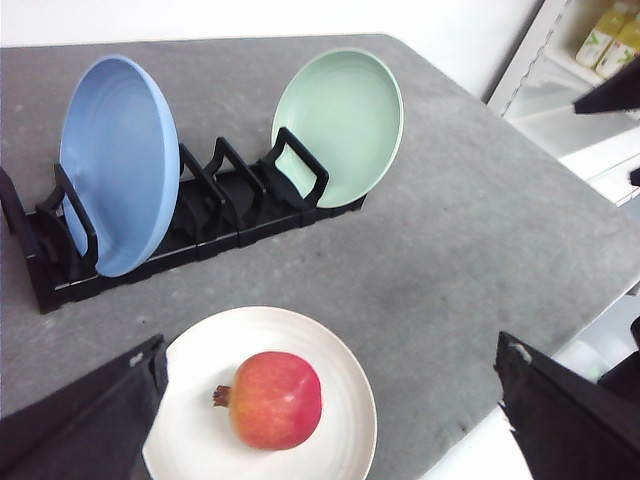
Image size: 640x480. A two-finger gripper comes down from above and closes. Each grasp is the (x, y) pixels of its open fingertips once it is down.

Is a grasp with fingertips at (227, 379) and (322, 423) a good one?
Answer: Yes

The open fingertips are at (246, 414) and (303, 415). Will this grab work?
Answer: No

